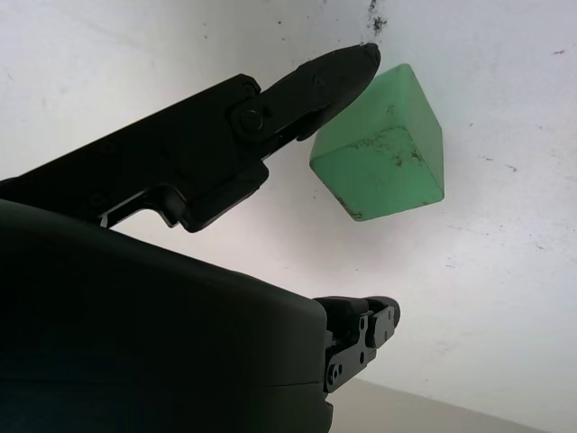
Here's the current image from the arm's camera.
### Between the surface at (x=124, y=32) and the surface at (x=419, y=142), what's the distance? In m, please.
0.163 m.

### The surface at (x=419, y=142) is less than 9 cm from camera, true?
No.

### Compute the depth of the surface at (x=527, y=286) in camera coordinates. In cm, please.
27.6 cm.

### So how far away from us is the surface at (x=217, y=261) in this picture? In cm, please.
38.4 cm.

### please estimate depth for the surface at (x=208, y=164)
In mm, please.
85 mm.

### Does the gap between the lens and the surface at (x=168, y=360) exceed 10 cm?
No.

